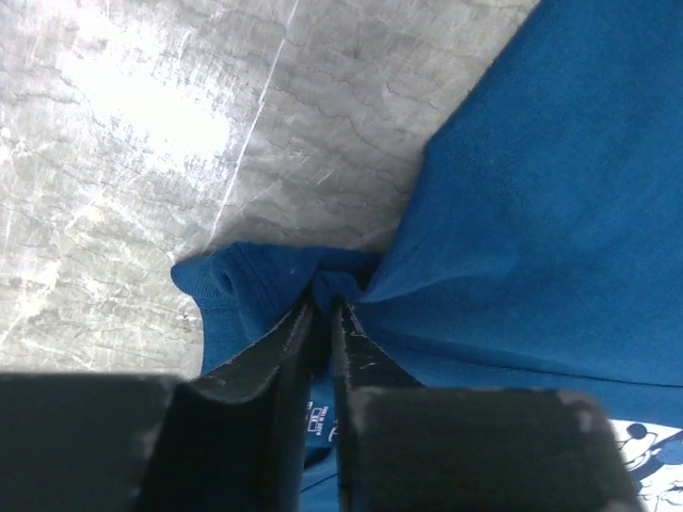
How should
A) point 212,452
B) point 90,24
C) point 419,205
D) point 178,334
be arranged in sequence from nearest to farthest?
point 212,452 → point 90,24 → point 419,205 → point 178,334

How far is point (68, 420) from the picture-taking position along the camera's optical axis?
3.2 cm

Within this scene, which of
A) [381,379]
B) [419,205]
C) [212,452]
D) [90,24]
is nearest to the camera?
[212,452]

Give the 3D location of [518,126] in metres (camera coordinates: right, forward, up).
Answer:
(0.053, 0.124, 0.040)

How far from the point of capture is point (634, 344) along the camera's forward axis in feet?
0.574

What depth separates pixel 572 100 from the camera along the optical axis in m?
0.121

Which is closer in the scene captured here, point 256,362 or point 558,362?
point 256,362

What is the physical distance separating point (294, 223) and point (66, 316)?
3.54 inches

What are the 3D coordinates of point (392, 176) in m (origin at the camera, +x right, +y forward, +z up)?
(0.016, 0.131, 0.026)

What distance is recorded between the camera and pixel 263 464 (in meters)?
0.067

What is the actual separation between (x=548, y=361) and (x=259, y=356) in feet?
0.452

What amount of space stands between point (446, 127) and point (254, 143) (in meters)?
0.057

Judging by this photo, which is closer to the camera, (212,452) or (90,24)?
(212,452)

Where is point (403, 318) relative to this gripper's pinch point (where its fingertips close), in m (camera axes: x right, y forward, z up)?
(0.030, 0.007, -0.005)

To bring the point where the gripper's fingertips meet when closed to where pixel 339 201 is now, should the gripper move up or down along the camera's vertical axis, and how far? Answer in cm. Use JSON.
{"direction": "up", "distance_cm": 3.6}

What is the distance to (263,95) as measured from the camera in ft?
0.374

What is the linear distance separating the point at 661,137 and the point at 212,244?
0.478ft

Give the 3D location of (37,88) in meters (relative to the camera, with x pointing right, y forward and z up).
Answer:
(-0.079, 0.108, 0.045)

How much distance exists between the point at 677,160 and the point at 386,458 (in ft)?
0.504

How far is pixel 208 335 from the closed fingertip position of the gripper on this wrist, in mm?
45

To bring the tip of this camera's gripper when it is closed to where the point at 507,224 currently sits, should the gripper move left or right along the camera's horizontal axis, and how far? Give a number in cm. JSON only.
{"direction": "right", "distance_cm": 6.3}

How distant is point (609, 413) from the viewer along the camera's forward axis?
0.661 feet

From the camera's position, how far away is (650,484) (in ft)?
0.846

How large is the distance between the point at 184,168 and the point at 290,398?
7.3 cm

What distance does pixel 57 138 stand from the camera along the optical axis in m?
0.115

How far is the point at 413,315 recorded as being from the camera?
6.14 inches

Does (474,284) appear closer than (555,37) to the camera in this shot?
No
